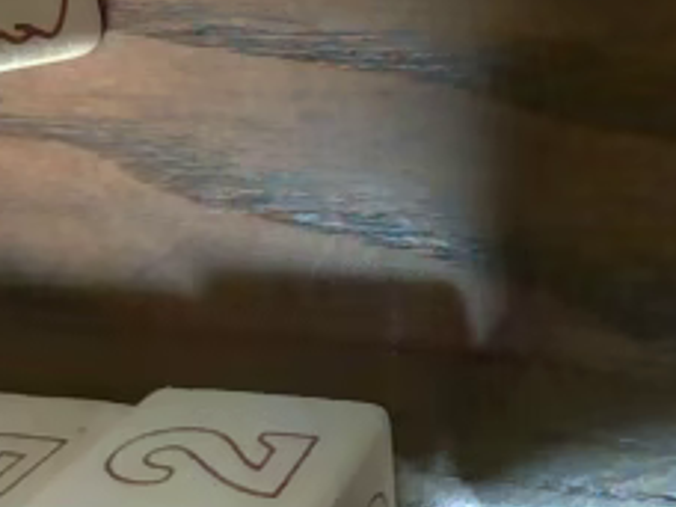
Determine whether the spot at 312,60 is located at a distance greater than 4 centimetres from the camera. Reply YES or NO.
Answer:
YES
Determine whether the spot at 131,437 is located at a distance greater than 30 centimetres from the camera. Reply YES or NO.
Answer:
NO
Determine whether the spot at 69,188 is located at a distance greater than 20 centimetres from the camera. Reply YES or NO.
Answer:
NO
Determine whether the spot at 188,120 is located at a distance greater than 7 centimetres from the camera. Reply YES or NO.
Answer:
YES
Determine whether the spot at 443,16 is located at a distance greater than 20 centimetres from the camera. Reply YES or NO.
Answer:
NO
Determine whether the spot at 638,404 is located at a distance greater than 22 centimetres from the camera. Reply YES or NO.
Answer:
NO
